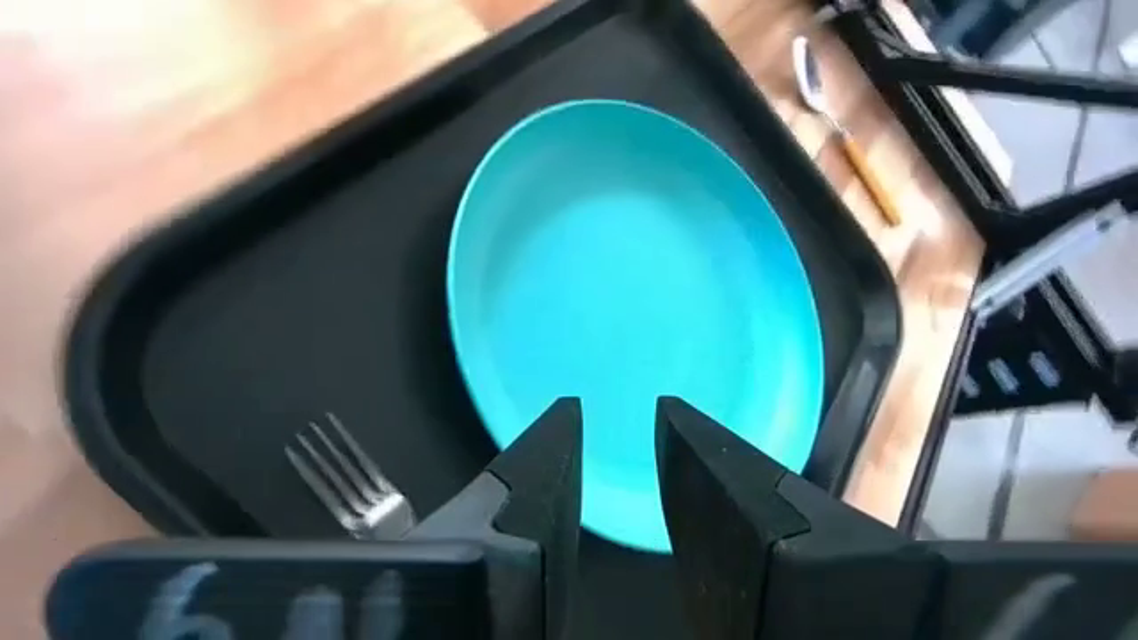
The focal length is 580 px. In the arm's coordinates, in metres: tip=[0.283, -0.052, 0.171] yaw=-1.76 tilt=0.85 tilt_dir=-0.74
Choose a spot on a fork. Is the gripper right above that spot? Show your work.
Fork: at (368, 507)
Where the gripper would land: (392, 487)
Offset right in the image ~ -0.009 m
Offset up in the image ~ -0.009 m
Image right, in the arm's axes = (cos(yaw), sin(yaw)) = (cos(-1.76), sin(-1.76)) = (-0.188, -0.982)
Image up, in the arm's axes = (-sin(yaw), cos(yaw)) = (0.982, -0.188)
Move = offset right * image right + offset up * image up = -0.009 * (-0.188, -0.982) + (-0.009) * (0.982, -0.188) = (-0.007, 0.011) m
Target = tip + move = (0.283, -0.052) + (-0.007, 0.011) = (0.276, -0.041) m
Distance to move = sqrt((-0.007)**2 + 0.011**2) = 0.013 m
Lined up (within 0.02 m)? 0.013 < 0.02, so yes
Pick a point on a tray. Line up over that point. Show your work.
Tray: at (262, 320)
Where the gripper would land: (392, 487)
Offset right in the image ~ -0.062 m
Offset up in the image ~ 0.067 m
Image right, in the arm's axes = (cos(yaw), sin(yaw)) = (cos(-1.76), sin(-1.76)) = (-0.188, -0.982)
Image up, in the arm's axes = (-sin(yaw), cos(yaw)) = (0.982, -0.188)
Move = offset right * image right + offset up * image up = -0.062 * (-0.188, -0.982) + 0.067 * (0.982, -0.188) = (0.077, 0.048) m
Target = tip + move = (0.283, -0.052) + (0.077, 0.048) = (0.360, -0.004) m
Distance to move = sqrt(0.077**2 + 0.048**2) = 0.091 m
Lined up already (within 0.02 m)? 0.091 >= 0.02, so no
